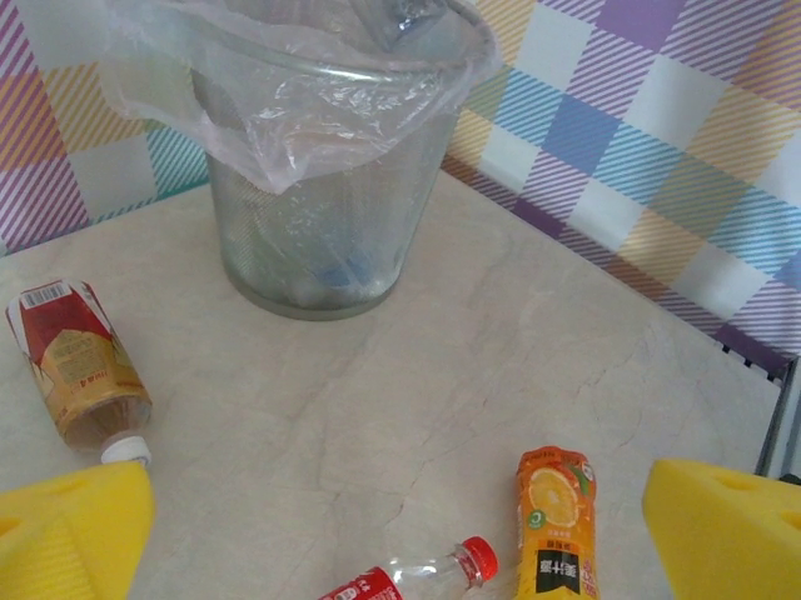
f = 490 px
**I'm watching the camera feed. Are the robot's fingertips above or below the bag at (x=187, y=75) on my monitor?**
In the picture, the robot's fingertips are below the bag at (x=187, y=75).

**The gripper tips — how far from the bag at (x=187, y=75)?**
Looks like 341 millimetres.

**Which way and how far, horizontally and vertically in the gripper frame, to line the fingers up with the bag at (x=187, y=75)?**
The gripper should go 142 millimetres left and 65 millimetres up.

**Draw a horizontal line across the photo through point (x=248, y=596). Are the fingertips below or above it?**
In the photo, the fingertips are above point (x=248, y=596).

